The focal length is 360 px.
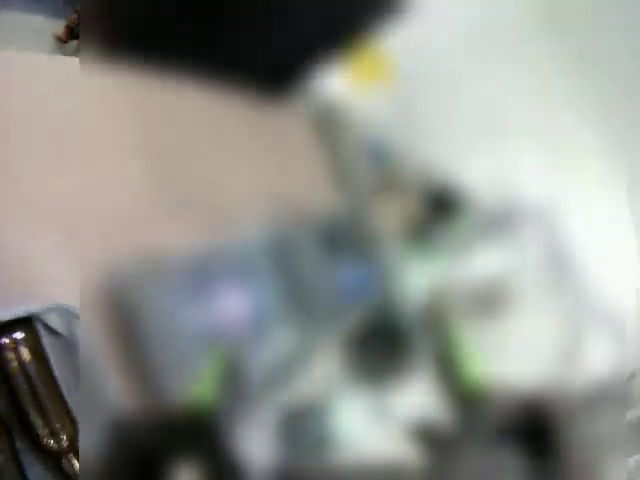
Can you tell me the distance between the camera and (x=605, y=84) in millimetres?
1162

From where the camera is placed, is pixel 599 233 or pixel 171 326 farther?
pixel 599 233

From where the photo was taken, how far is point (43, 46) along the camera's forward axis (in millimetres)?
1113

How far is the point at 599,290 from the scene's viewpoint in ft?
3.880

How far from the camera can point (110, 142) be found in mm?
415

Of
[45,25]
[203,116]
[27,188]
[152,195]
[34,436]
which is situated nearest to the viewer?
[34,436]

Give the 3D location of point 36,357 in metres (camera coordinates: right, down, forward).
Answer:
(-0.264, 0.104, 0.252)

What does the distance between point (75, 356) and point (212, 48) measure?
25.22 inches

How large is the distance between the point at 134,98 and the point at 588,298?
1.637 meters

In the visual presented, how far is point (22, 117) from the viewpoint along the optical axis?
301mm

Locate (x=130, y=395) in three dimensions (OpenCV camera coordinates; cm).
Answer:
(-20.9, 16.6, 34.0)

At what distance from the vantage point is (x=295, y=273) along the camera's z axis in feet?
1.921

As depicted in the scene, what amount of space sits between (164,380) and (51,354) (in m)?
0.121

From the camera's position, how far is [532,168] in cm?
142.5

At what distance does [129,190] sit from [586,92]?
70.65 inches

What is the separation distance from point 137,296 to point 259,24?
59.4cm

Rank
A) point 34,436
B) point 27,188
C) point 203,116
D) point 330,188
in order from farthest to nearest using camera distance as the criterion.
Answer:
point 330,188 > point 203,116 > point 27,188 > point 34,436

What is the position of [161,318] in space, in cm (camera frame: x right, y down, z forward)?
(-17.1, 7.9, 36.2)

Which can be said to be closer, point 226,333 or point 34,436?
point 34,436

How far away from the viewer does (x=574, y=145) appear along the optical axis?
1301mm

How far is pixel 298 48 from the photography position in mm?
731

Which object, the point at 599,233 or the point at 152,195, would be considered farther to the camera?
the point at 599,233

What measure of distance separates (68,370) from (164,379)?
0.101 metres
